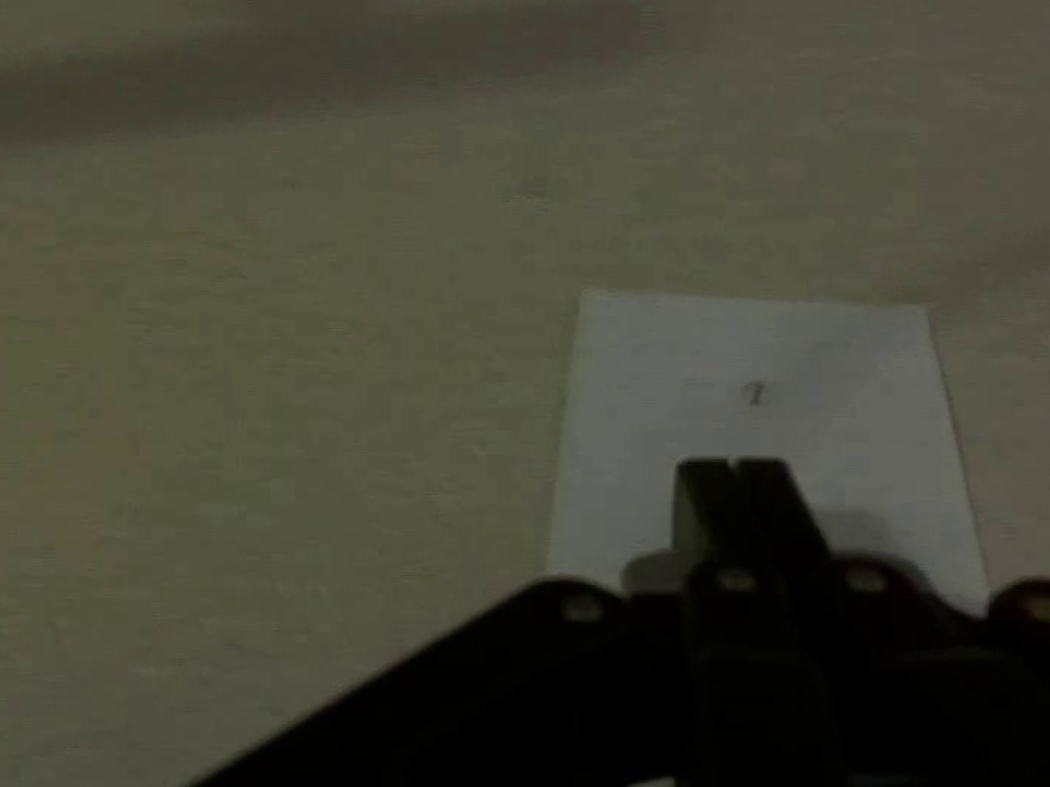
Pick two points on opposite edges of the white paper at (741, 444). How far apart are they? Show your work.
Real size ~ 8.2 cm
Edge pixels: (561, 433), (962, 458)
Size in pixels = sqrt((962 - 561)**2 + (458 - 433)**2) = 402 px
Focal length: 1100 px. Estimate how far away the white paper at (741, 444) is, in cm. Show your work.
Distance from the camera = focal length * real size / size in pixels = 1100 * 8.2 / 402 = 22.4 cm
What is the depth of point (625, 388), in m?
0.239
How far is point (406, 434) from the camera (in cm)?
23.2
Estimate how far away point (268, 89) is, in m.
0.327
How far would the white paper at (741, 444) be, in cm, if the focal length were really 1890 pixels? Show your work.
Distance from the camera = focal length * real size / size in pixels = 1890 * 8.2 / 402 = 38.6 cm
